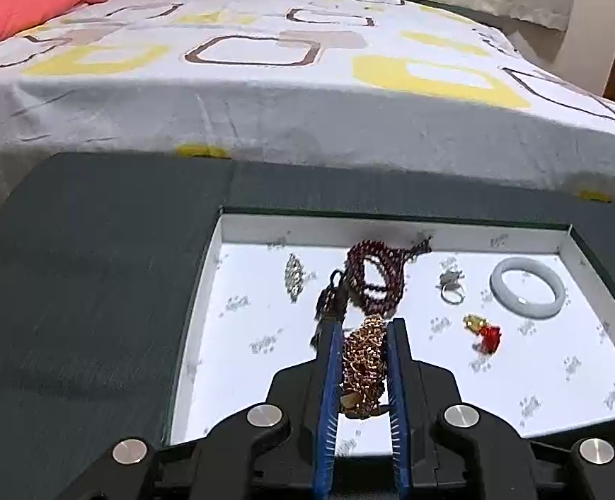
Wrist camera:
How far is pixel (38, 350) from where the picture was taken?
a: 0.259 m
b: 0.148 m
a
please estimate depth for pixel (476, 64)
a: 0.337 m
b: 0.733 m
b
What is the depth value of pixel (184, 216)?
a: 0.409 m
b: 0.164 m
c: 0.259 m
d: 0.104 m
a
